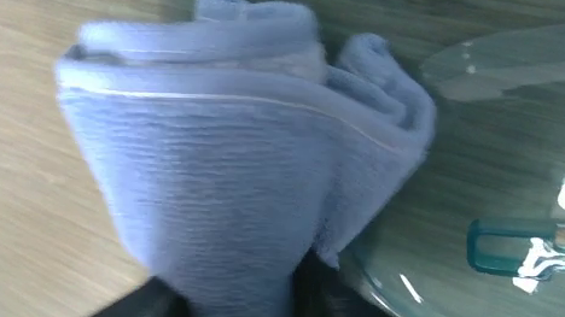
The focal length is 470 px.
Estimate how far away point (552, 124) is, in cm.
11.1
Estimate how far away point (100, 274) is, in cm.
23.7
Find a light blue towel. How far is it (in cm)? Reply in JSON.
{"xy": [236, 211], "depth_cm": 10.1}
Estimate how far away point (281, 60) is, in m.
0.10
